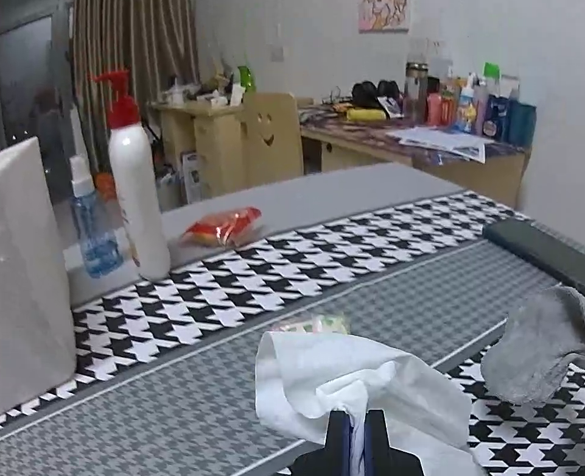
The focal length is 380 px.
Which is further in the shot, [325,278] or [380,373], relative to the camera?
[325,278]

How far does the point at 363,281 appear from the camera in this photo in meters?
0.32

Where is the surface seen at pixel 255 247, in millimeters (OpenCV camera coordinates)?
(-38, 9, 394)

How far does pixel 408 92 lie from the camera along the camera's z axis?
120.2 cm

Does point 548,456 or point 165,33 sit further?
point 165,33

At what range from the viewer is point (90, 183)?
34.6 cm

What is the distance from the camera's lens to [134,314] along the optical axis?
30.4cm

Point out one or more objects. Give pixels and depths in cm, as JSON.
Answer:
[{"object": "grey sock", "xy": [547, 352], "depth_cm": 15.3}, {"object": "houndstooth table mat", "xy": [170, 413], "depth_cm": 20.8}, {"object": "white cloth", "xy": [346, 383], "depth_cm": 11.9}, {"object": "cluttered desk", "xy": [464, 173], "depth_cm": 85.7}, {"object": "small blue bottle", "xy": [94, 230], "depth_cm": 35.6}, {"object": "white pump bottle", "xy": [136, 188], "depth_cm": 31.1}]

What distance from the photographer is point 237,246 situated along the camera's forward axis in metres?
0.40

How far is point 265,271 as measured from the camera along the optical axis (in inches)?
13.80

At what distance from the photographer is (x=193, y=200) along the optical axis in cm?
263.2

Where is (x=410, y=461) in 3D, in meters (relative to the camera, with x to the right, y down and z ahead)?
(0.030, 0.057, 0.081)

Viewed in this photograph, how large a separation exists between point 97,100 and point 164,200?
160.2 centimetres

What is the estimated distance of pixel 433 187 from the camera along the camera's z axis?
1.849ft

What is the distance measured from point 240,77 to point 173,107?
1.814 ft

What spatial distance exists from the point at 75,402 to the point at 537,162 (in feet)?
4.20

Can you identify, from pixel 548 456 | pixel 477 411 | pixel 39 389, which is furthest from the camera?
pixel 39 389

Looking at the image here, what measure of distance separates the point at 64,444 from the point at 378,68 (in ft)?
5.51
